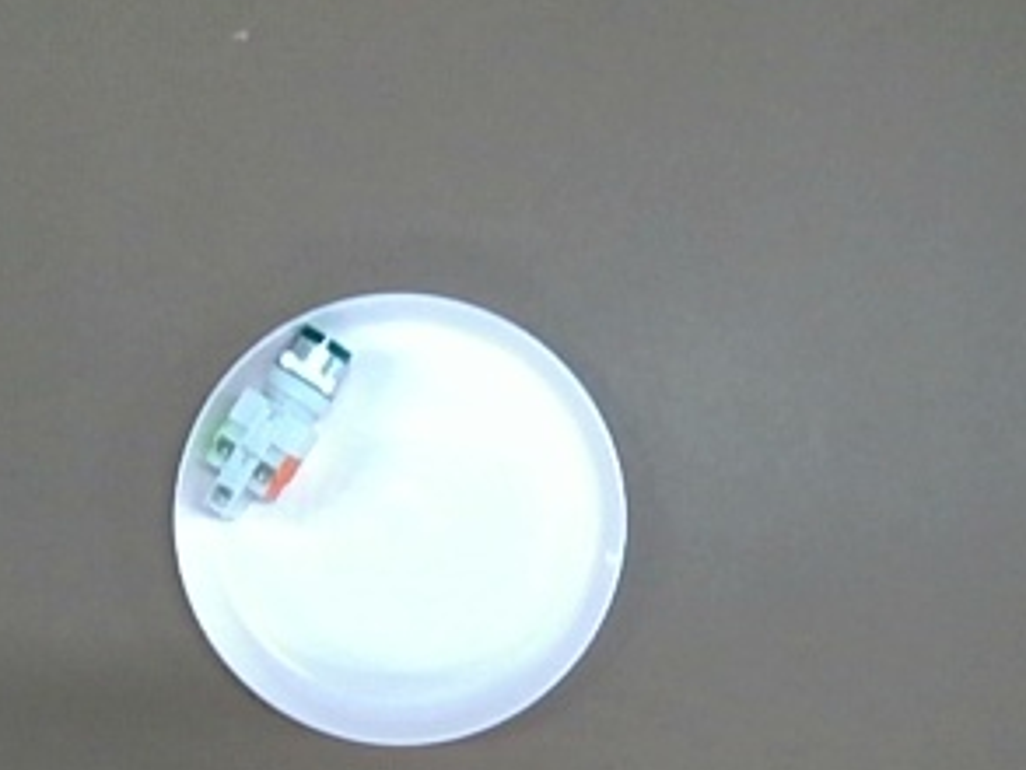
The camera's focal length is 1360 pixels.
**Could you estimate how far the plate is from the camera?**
570 millimeters

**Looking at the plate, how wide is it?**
186 millimeters

